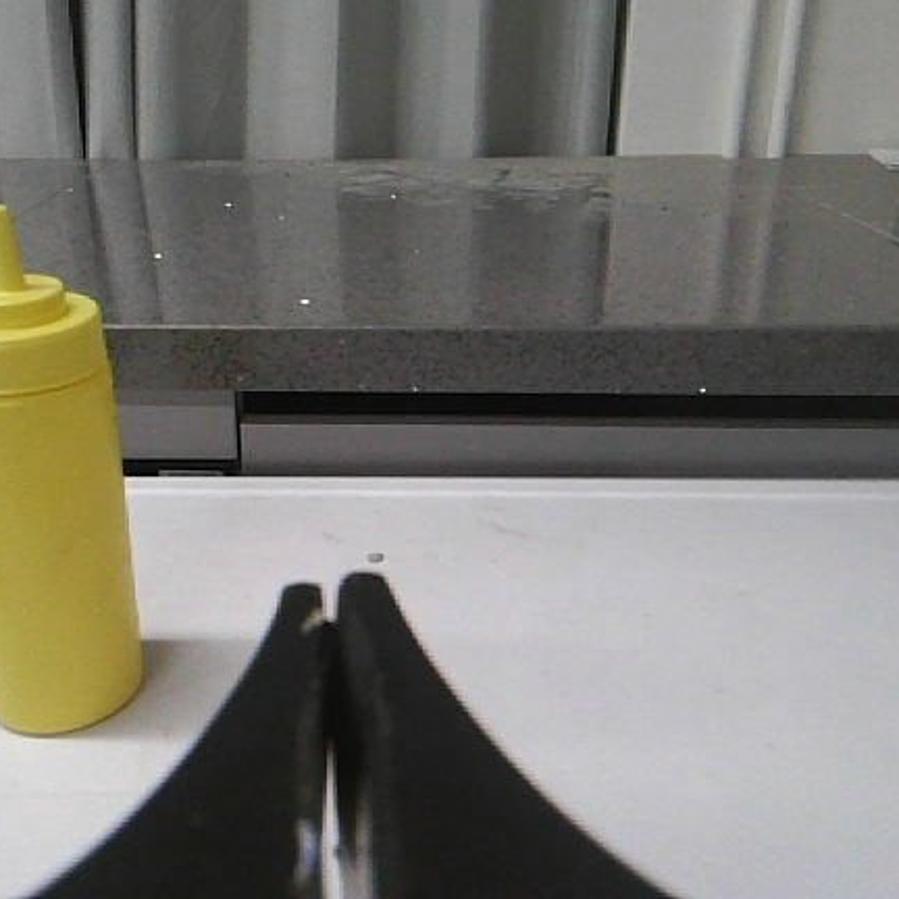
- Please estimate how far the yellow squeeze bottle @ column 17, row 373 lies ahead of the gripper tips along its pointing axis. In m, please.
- About 0.225 m along the axis.
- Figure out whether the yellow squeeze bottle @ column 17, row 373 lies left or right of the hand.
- My answer: left.
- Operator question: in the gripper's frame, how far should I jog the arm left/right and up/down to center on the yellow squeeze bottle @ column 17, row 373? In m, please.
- You'd move 0.111 m to the left and 0.050 m down.
